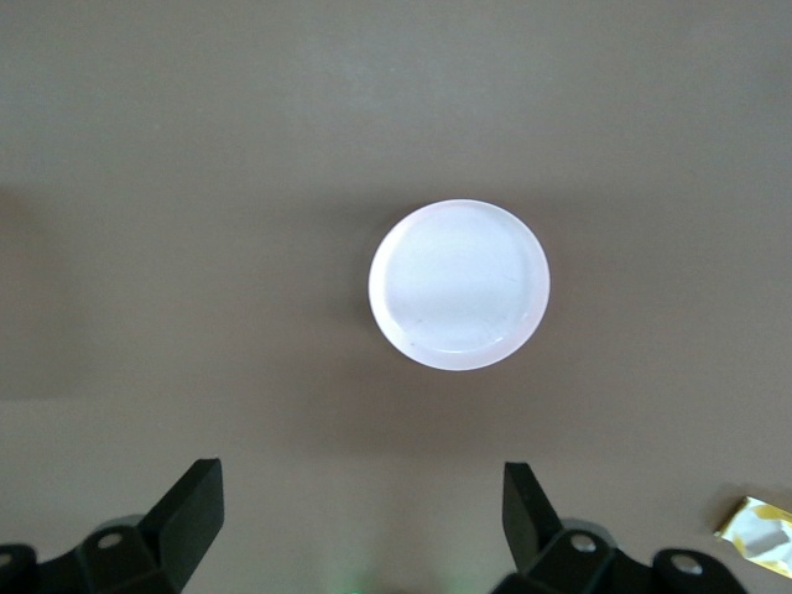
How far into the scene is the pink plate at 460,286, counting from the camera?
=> 510 mm.
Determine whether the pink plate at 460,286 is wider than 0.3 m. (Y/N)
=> N.
